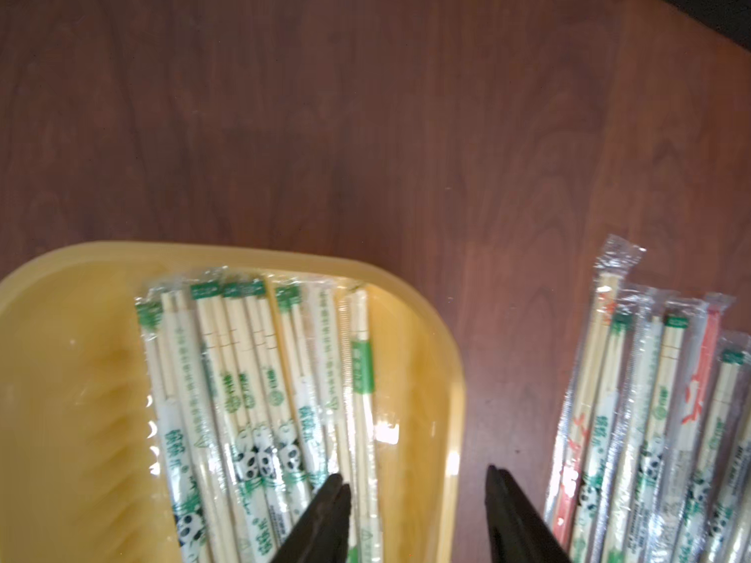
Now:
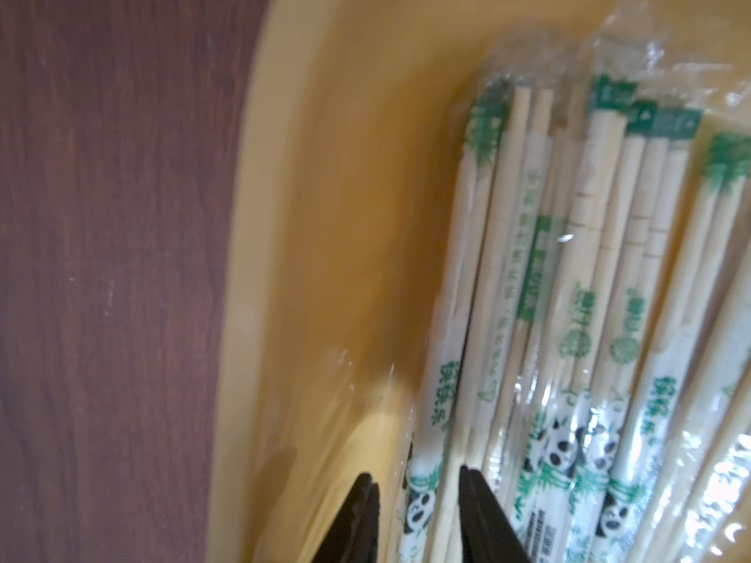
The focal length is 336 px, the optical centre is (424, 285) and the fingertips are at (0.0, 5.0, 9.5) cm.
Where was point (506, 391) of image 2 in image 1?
[215, 438]
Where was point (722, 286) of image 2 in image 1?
[310, 354]
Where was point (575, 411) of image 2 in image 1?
[261, 438]
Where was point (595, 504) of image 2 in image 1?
[303, 491]
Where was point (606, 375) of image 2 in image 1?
[272, 413]
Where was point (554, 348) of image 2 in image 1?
[223, 408]
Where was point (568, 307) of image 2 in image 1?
[222, 385]
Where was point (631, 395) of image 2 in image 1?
[293, 420]
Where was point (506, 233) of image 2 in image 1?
[176, 358]
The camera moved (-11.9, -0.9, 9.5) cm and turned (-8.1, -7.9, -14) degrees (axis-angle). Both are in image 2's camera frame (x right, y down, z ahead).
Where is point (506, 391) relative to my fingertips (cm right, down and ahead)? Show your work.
In image 1: (215, 438)
Lens distortion: small
Without the rotation = (215, 438) rotated by (8.1, 7.9, 14) degrees = (260, 333)
Shift in x = 260 - 506 = -246 px
Pixels from centre = 260 - 424 = -164 px
Depth = (focal length * move right - pixels from centre * move ahead) / shift = (336 * (-11.9) - (-164) * 9.5) / (-246) = (-3998.4 - (-1558)) / (-246) = -2440.4 / (-246) = 9.9 cm
Right of the camera: about 2.4 cm
Down from the camera: about 2.9 cm
Offset = (right, down, depth) - fingertips = (2.4, 2.9, 9.9) - (0.0, 5.0, 9.5) = (2.4, -2.1, 0.4) cm
Between the fingers? maybe
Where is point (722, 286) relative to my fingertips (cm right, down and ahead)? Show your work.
In image 1: (310, 354)
Lens distortion: small
Without the rotation = (310, 354) rotated by (8.1, 7.9, 14) degrees = (354, 282)
Shift in x = 354 - 722 = -368 px
Pixels from centre = 354 - 424 = -70 px
Depth = (focal length * move right - pixels from centre * move ahead) / shift = (336 * (-11.9) - (-70) * 9.5) / (-368) = (-3998.4 - (-665)) / (-368) = -3333.4 / (-368) = 9.1 cm
Right of the camera = (x - centre x) * depth / focal length = (722 - 424) * 9.1 / 336 = 8.1 cm
Down from the camera = (y - centre y) * depth / focal length = (286 - 285) * 9.1 / 336 = 0.0 cm
Offset = (right, down, depth) - fingertips = (8.1, 0.0, 9.1) - (0.0, 5.0, 9.5) = (8.1, -5.0, -0.4) cm
Between the fingers? no
